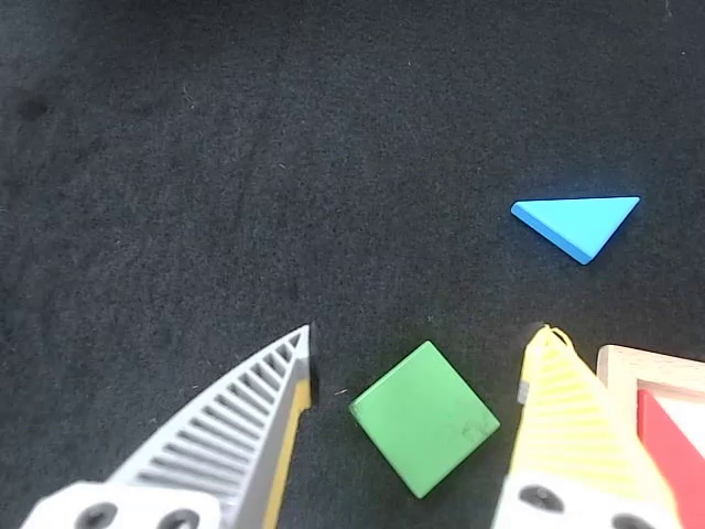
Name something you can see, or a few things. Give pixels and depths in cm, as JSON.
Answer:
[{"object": "light blue triangle", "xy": [578, 220], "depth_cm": 18.7}, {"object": "green square", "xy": [424, 417], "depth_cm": 16.1}]

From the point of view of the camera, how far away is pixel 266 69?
0.225m

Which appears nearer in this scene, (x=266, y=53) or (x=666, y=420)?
(x=666, y=420)

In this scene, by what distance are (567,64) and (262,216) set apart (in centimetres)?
15.0

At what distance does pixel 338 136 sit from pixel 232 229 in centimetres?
6.0

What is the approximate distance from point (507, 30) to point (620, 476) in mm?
207

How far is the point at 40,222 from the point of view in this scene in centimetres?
19.8

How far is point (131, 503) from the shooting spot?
73mm

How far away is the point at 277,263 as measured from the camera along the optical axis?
190 millimetres

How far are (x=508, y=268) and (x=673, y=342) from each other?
0.061 metres

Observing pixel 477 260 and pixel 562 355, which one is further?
pixel 477 260

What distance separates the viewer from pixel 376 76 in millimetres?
222

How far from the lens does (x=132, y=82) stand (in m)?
0.223

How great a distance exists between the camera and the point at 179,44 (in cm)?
23.1

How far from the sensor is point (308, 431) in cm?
16.7

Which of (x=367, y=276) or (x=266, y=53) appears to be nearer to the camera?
(x=367, y=276)

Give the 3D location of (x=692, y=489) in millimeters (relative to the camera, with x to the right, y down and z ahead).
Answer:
(108, 71, 153)

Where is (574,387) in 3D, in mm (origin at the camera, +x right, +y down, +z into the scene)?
(48, 26, 103)
